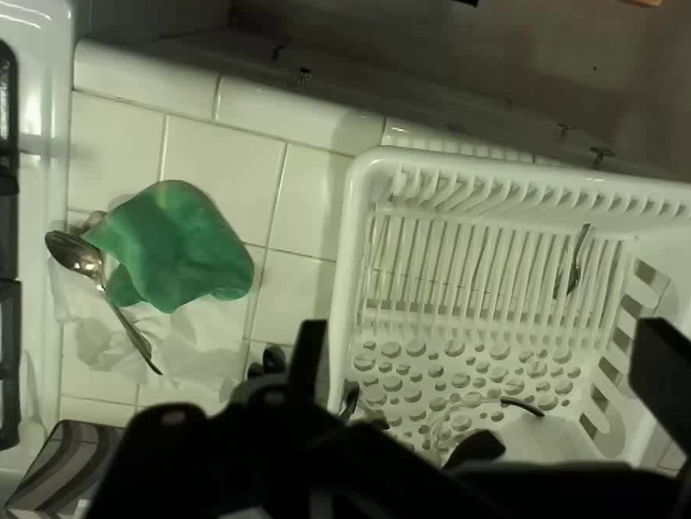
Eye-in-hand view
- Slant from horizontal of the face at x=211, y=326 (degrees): 2 degrees
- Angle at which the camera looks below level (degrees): 66 degrees
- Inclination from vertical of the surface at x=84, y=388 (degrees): 90 degrees
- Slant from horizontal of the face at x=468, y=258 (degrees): 4 degrees
